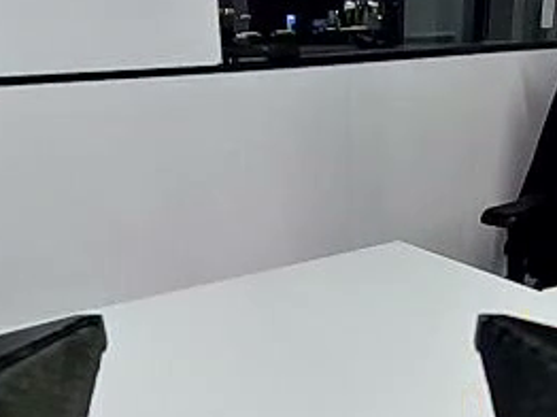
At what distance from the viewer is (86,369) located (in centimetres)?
9.4

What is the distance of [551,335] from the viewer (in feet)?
0.275

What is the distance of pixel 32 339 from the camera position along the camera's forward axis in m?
0.083

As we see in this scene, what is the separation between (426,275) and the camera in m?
0.763

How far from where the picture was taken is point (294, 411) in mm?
488

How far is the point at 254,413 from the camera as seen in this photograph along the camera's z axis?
489 millimetres

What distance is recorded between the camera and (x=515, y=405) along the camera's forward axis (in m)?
0.086
